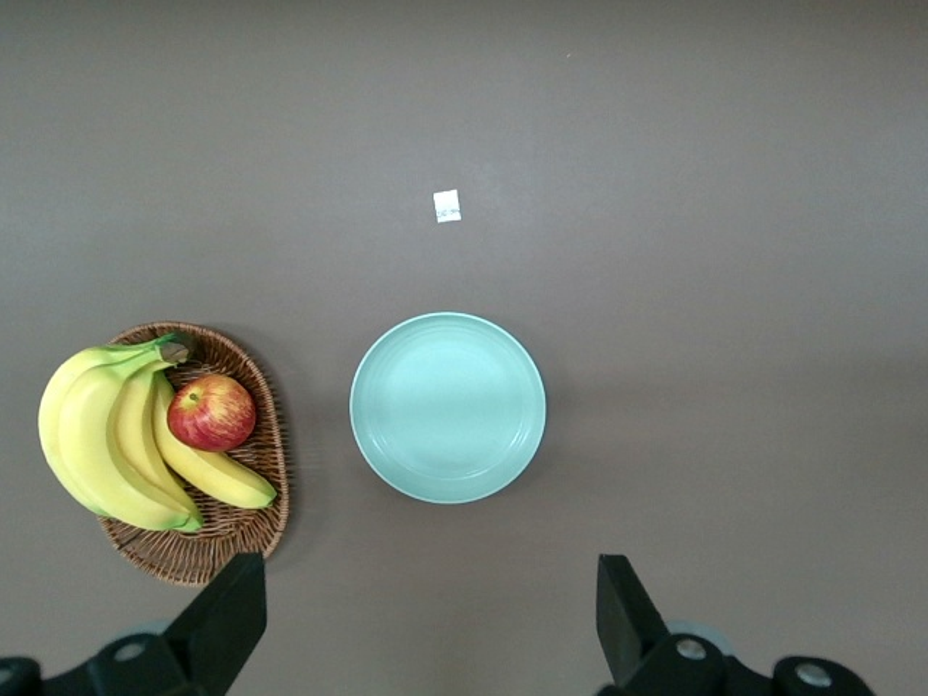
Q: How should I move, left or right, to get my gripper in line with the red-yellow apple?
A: Left
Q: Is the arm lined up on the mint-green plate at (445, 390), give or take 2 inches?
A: Yes
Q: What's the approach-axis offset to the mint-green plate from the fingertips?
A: 16.6 inches
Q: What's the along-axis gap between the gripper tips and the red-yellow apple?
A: 14.0 inches
